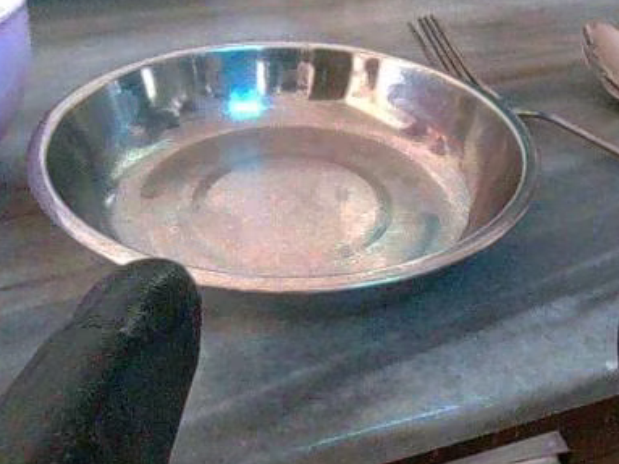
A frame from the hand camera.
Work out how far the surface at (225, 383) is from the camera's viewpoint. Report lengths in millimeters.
164 millimeters.

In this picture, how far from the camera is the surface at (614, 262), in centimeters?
20.6 centimeters.

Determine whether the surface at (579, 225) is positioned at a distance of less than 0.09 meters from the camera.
No.

